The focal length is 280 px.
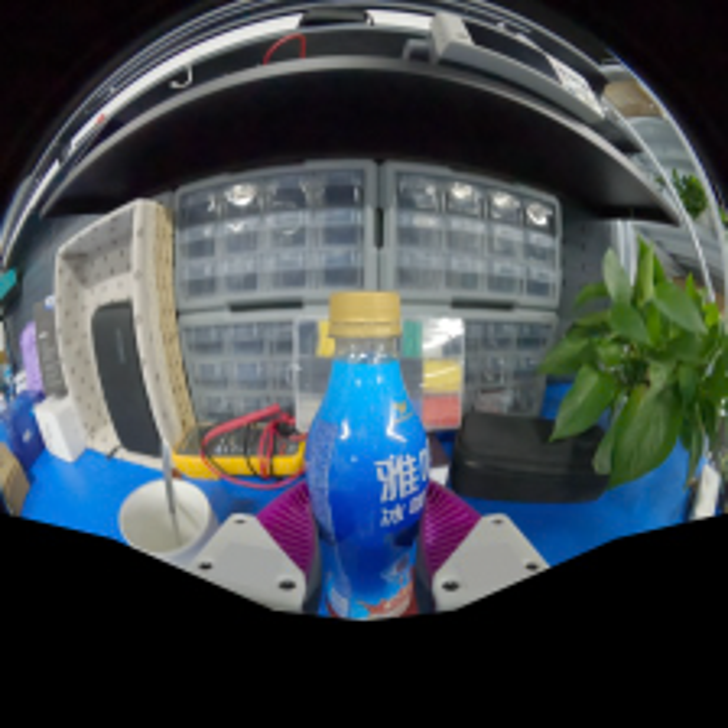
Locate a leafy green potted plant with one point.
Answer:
(645, 365)

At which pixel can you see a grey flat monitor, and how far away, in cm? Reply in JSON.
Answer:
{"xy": [125, 326], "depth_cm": 23.9}

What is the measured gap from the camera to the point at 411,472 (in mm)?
95

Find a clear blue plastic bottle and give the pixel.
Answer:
[368, 472]

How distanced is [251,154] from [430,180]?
0.932 feet

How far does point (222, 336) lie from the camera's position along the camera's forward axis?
34.4cm

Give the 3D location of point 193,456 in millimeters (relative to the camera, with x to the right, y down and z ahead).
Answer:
(-211, 115, 286)

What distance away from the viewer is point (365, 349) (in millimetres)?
99

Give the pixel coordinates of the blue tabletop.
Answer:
(99, 521)

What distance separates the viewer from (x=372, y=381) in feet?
0.320

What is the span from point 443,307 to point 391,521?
0.306 meters

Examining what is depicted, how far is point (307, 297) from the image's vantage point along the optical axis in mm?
339

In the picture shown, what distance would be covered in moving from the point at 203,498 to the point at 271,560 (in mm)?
132

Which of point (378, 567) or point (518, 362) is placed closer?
point (378, 567)

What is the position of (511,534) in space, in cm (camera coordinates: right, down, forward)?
(5.2, 6.1, 7.6)

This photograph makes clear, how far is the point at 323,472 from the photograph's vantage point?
3.76 inches

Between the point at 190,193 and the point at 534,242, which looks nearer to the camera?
the point at 190,193

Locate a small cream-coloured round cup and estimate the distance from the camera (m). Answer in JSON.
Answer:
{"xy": [167, 515], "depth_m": 0.161}

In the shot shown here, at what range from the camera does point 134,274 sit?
219 millimetres

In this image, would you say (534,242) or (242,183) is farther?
(534,242)

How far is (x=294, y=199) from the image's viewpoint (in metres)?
0.299

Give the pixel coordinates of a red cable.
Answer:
[264,450]

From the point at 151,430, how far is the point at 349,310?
0.353 m
